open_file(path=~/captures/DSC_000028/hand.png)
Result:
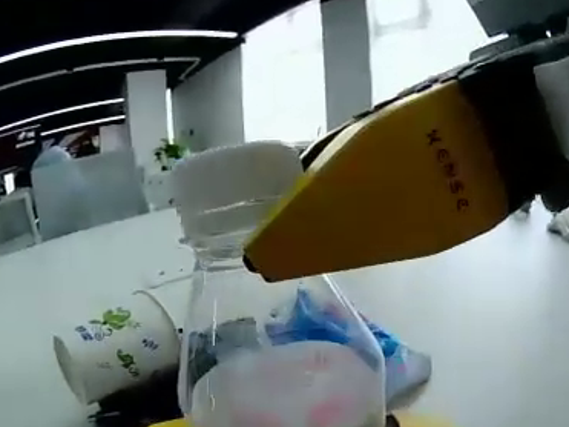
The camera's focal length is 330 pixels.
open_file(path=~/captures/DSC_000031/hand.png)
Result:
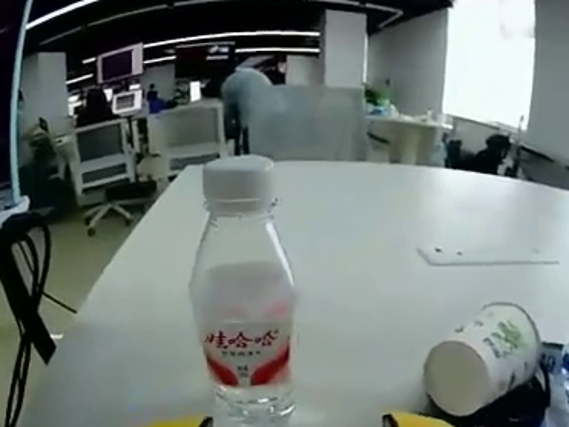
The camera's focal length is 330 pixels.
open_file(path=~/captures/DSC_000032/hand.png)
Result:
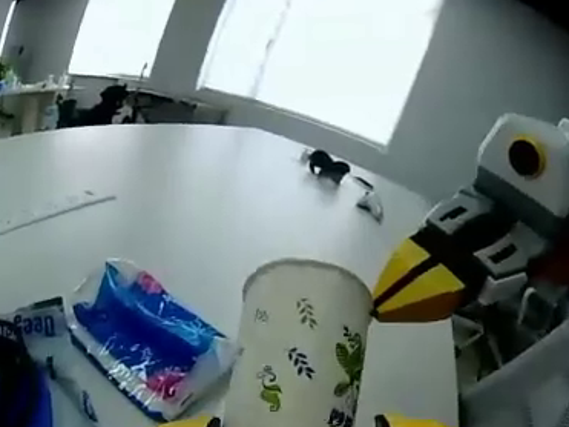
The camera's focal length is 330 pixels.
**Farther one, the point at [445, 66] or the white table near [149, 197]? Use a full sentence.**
Of the two, the point at [445, 66] and the white table near [149, 197], the farther is the point at [445, 66].

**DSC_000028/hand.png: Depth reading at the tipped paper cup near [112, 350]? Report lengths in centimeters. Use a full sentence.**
The image puts the tipped paper cup near [112, 350] at a depth of 17.4 centimeters.

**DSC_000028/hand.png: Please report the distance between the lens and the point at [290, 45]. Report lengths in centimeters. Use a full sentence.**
The depth of the point at [290, 45] is 361.4 centimeters.

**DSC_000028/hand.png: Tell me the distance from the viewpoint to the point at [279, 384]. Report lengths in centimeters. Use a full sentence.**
In camera coordinates, the point at [279, 384] has a depth of 6.4 centimeters.

